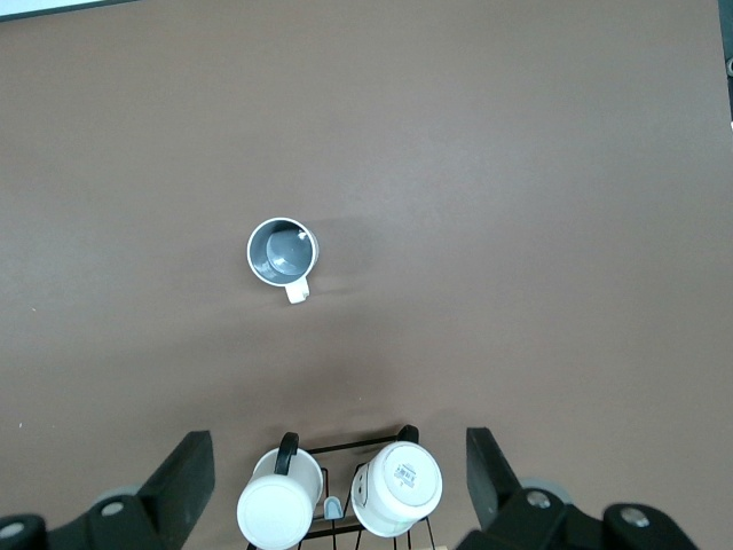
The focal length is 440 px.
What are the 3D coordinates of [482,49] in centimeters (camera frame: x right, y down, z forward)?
(15.6, -31.3, 60.8)

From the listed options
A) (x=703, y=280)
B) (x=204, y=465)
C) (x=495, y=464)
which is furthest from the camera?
(x=703, y=280)

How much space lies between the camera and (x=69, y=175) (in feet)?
2.020

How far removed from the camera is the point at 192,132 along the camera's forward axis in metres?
0.613

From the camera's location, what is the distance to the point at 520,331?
25.29 inches

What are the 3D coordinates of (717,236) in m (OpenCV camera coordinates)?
(0.503, -0.058, 0.634)

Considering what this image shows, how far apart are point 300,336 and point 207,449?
49.6 cm

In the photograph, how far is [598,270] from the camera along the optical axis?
2.087ft

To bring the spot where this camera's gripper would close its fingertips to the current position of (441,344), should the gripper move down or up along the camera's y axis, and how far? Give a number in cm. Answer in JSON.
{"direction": "down", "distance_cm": 3.8}

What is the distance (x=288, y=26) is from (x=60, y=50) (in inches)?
12.35

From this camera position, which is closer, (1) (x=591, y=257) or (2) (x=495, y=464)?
(2) (x=495, y=464)

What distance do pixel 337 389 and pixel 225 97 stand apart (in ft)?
1.443

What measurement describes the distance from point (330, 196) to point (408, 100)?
171 mm

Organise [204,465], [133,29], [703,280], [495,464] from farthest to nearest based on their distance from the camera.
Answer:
1. [703,280]
2. [133,29]
3. [204,465]
4. [495,464]

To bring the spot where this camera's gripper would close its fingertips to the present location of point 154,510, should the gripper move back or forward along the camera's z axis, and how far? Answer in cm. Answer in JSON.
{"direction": "back", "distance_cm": 5.2}

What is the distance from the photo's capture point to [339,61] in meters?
0.607

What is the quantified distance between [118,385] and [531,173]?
669mm

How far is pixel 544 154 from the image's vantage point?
621 millimetres

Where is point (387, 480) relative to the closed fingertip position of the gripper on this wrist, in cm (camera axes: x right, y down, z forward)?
(3.2, 17.2, 33.9)

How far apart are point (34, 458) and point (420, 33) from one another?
82.8 cm

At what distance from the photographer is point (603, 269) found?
0.636 meters

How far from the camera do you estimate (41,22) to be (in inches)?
23.53

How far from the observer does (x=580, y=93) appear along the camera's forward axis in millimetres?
614

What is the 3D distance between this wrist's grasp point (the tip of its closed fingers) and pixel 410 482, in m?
0.391

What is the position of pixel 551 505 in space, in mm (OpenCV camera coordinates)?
(42, 53, 102)

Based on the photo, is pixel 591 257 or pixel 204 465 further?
pixel 591 257

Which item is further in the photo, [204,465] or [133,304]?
[133,304]
